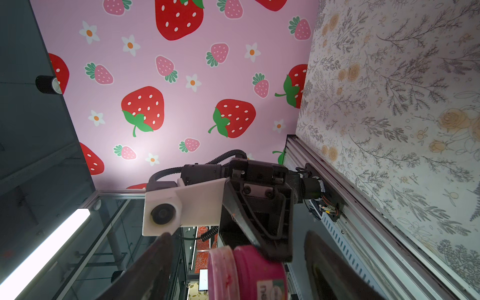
Distance from the fingertips to the pink paint jar at pixel 244,276: 1.5 centimeters.
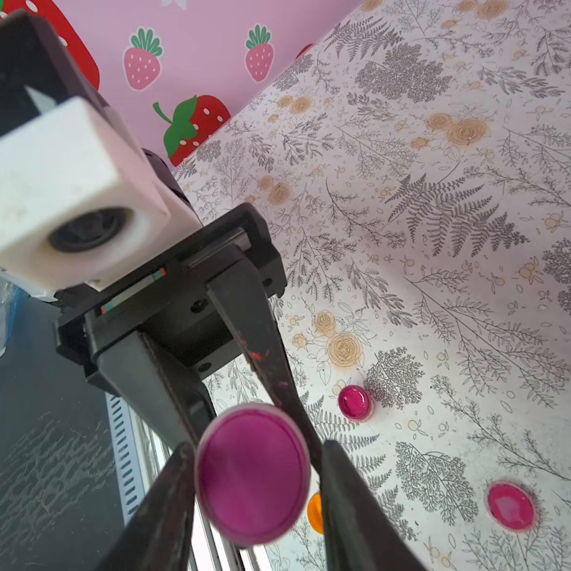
Distance from the fingertips to the magenta cap at pixel 253,470: 0.7 centimeters.
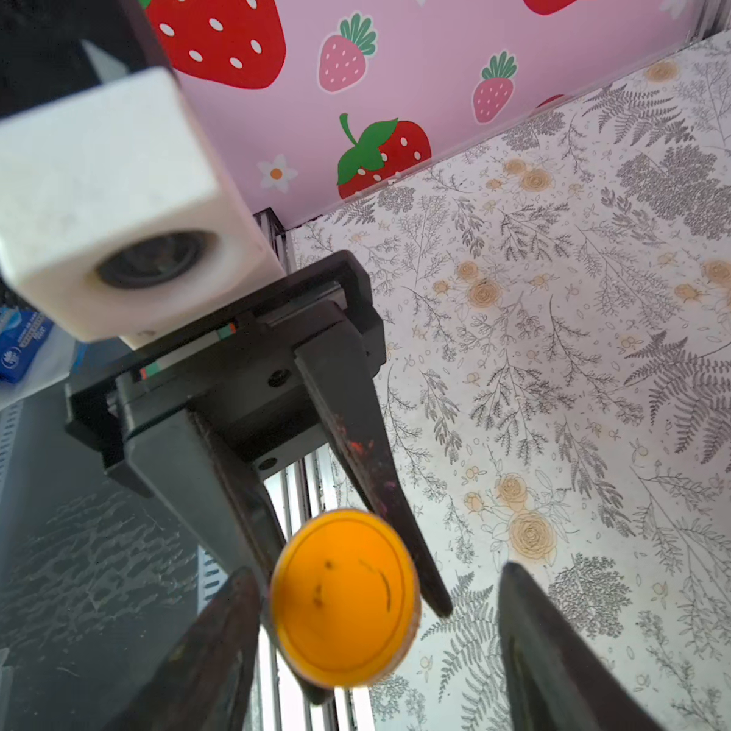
Distance from the fingertips to the orange lid at pixel 343,592: 1.5 centimeters.
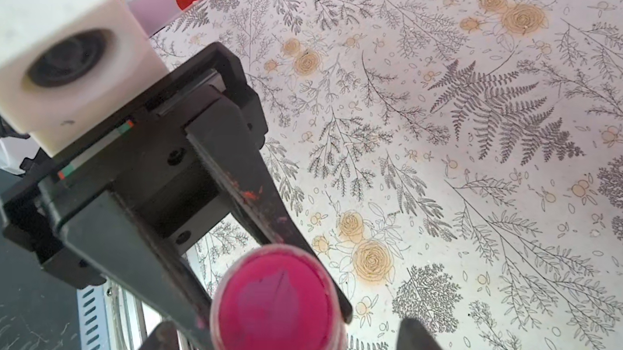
Distance from the fingertips to the pink jar at pixel 277,326: 0.6 centimeters.
